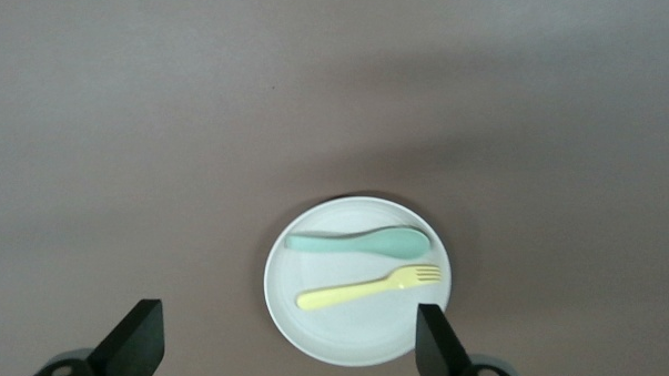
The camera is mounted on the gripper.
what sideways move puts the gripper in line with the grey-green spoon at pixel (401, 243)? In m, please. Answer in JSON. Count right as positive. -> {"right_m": 0.099}
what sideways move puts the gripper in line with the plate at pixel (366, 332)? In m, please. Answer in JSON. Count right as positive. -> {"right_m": 0.066}
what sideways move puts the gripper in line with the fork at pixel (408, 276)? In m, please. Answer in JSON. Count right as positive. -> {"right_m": 0.111}
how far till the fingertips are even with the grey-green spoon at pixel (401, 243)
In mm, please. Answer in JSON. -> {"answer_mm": 291}
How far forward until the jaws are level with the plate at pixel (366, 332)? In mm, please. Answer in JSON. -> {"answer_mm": 315}
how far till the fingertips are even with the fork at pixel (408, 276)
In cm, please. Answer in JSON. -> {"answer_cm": 30.3}
